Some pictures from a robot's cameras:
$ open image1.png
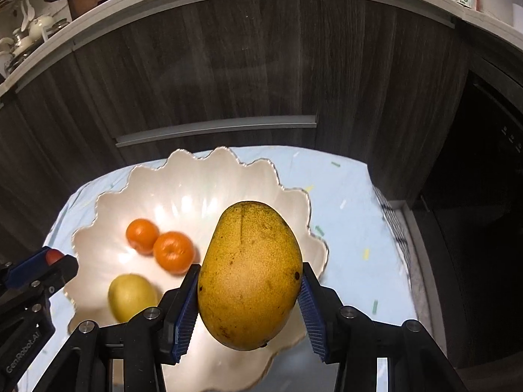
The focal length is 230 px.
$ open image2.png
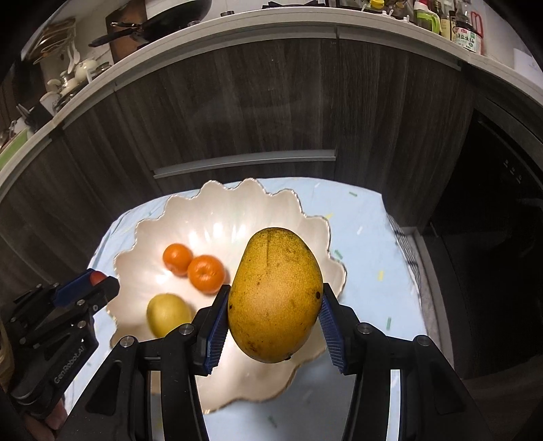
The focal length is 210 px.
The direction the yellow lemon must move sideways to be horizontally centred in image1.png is right.
